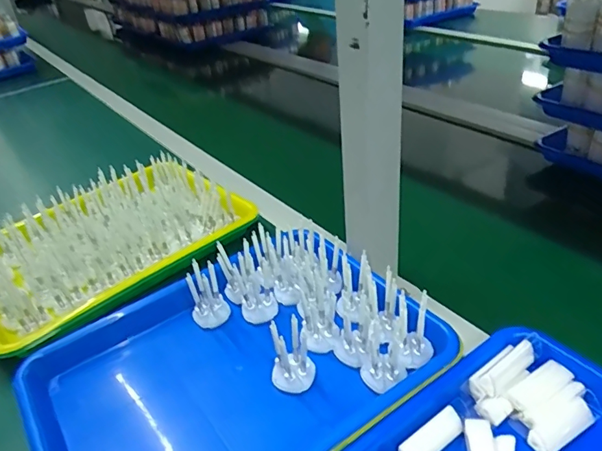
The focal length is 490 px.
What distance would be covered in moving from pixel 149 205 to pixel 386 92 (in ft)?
1.15

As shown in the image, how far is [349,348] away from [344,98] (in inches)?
8.73

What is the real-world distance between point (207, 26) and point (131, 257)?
3.606ft

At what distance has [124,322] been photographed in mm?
491

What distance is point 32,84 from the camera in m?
1.31

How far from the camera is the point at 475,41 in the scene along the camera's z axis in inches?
66.16

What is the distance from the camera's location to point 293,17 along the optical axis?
2.23 m

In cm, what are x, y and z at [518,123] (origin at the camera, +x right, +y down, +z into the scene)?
(87.7, -41.2, 198.5)

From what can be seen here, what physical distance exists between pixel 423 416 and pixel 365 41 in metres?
0.30

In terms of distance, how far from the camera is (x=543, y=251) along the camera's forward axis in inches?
30.97

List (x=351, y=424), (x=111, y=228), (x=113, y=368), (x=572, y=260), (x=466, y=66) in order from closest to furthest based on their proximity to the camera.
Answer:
(x=351, y=424)
(x=113, y=368)
(x=111, y=228)
(x=572, y=260)
(x=466, y=66)

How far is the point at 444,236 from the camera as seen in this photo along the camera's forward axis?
0.79 m

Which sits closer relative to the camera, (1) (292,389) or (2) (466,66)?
(1) (292,389)

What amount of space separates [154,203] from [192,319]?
0.673 ft

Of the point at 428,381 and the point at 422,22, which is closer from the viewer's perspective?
the point at 428,381

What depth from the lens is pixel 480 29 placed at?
166.7cm

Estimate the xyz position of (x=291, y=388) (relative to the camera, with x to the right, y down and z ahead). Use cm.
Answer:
(-0.8, 14.0, 42.3)

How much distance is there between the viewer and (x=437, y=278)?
805 millimetres

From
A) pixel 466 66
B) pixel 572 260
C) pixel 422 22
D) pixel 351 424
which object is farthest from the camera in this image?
pixel 466 66

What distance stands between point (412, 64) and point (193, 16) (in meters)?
0.70

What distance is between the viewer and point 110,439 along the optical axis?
40.0 centimetres

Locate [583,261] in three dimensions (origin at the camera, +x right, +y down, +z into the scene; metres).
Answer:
(0.440, 0.056, 0.767)
